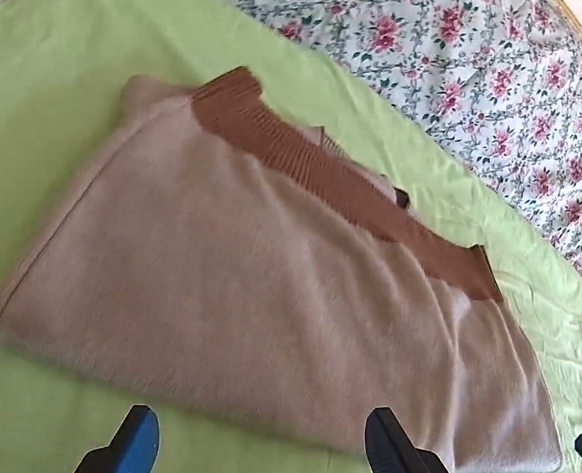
Q1. Tell me if the point at x=338, y=27 is beyond 900 mm from the camera.
A1. No.

Q2. Tell me if the point at x=392, y=399 is beyond 96 mm from the camera.
A2. Yes.

Q3. Tell me if the point at x=232, y=206 is beyond 400 mm from the camera.
A3. No.

Q4. Tell me if the point at x=391, y=379 is beyond 400 mm from the camera.
A4. No.

Q5. Tell me if the point at x=432, y=465 is beyond 160 mm from the camera.
A5. No.

Q6. Tell me if the point at x=71, y=331 is beyond 72 mm from the camera.
A6. Yes.

